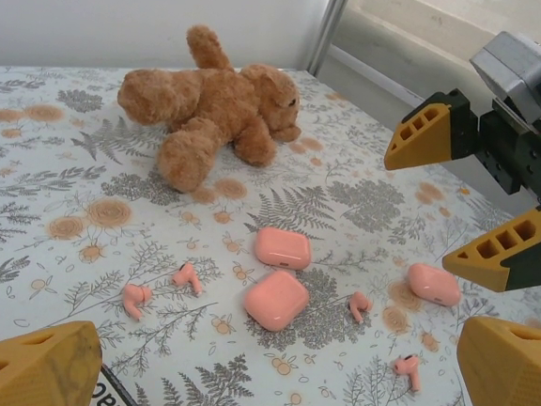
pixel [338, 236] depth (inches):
17.9
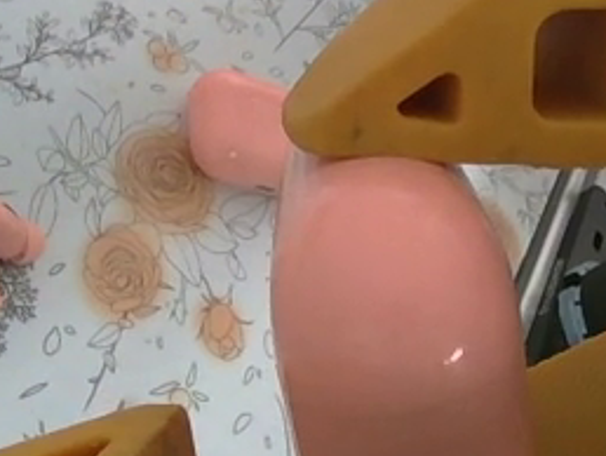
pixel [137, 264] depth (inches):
12.2
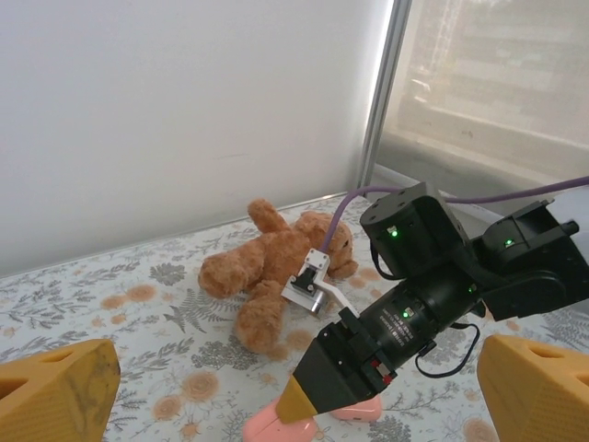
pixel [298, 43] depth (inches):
29.9
